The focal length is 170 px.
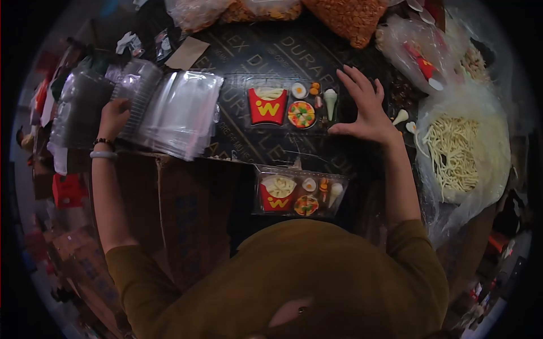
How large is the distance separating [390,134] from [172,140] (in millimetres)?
449

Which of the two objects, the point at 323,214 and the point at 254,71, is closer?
the point at 254,71

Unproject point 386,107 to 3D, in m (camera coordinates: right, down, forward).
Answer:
(0.278, -0.161, 0.344)

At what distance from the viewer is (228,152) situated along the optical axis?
35.8 cm

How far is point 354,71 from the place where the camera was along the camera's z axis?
26.4 cm

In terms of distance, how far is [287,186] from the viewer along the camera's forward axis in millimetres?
380

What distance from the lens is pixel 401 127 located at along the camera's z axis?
1.134 ft

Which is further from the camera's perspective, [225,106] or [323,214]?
[323,214]

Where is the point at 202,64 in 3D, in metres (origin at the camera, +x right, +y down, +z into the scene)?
(-0.177, -0.262, 0.338)

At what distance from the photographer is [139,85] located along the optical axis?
27.9 cm

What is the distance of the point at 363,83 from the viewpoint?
261 mm

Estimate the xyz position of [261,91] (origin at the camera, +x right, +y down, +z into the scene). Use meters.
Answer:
(-0.027, -0.167, 0.332)

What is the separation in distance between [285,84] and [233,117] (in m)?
0.134

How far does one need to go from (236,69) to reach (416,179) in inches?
21.02

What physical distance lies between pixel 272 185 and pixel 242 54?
32.0cm

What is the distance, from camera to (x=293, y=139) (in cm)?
35.5

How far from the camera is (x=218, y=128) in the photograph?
0.354m

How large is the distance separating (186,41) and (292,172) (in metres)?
0.454

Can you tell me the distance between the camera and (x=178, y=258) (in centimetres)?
38.4

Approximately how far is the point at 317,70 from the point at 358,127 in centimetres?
17.9

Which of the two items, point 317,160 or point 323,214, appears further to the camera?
point 323,214
